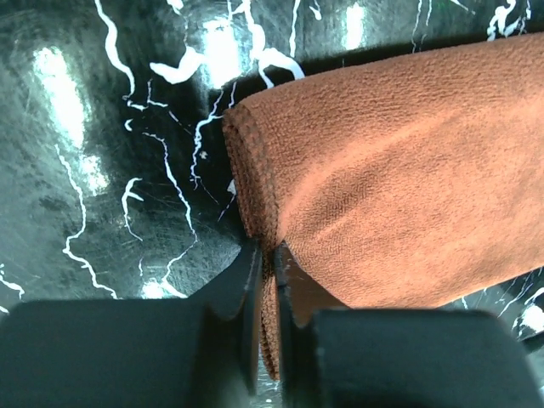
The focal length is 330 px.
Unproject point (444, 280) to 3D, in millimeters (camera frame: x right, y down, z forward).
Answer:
(102, 44, 195)

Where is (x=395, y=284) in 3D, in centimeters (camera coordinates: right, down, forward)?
(6.7, 4.2, 18.0)

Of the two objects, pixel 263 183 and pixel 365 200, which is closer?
pixel 263 183

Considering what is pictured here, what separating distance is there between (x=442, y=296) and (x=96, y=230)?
192mm

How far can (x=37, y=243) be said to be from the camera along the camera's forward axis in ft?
0.39

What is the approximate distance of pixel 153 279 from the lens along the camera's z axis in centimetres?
14.4

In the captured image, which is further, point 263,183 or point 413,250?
point 413,250

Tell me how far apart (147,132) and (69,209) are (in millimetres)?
40

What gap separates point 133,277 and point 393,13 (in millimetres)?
145

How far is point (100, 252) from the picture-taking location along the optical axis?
12.9 centimetres

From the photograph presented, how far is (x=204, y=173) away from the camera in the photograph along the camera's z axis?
5.00 inches

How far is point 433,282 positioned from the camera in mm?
192

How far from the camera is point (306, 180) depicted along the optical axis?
122 millimetres

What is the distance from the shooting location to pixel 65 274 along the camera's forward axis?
0.13 m

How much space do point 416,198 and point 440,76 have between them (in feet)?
0.18

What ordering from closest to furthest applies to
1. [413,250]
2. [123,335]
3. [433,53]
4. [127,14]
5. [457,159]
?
1. [123,335]
2. [127,14]
3. [433,53]
4. [457,159]
5. [413,250]

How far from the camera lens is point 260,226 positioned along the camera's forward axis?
0.13 metres

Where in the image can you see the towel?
[399, 170]
